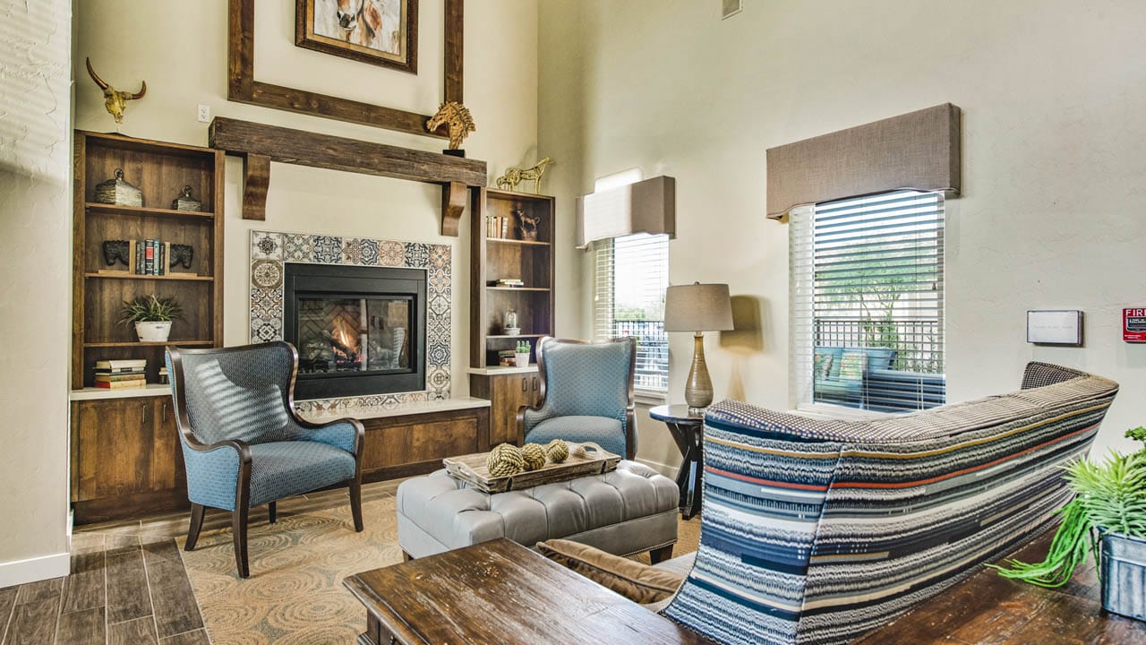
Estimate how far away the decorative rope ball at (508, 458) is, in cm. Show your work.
Opposite edges: (486, 464), (525, 464)
Real size ≈ 15.8 cm
Size in pixels = 525 − 486 = 39 px
Focal length ≈ 640 px
Depth = focal length × real size ÷ size in pixels = 640 × 15.8 ÷ 39 = 259.3 cm
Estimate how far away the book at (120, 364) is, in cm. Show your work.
Opposite edges: (94, 366), (146, 364)
Real size ≈ 29.5 cm
Size in pixels = √((146 − 94)² + (366 − 364)²) = 52 px
Depth = focal length × real size ÷ size in pixels = 640 × 29.5 ÷ 52 = 363.1 cm
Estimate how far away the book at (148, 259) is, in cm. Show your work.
Opposite edges: (147, 239), (147, 275)
Real size ≈ 21.3 cm
Size in pixels = 275 − 239 = 36 px
Depth = focal length × real size ÷ size in pixels = 640 × 21.3 ÷ 36 = 378.7 cm
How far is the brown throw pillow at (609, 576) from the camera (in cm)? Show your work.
Opposite edges: (535, 546), (678, 590)
Real size ≈ 31.4 cm
Size in pixels = √((678 − 535)² + (590 − 546)²) = 150 px
Depth = focal length × real size ÷ size in pixels = 640 × 31.4 ÷ 150 = 134.0 cm
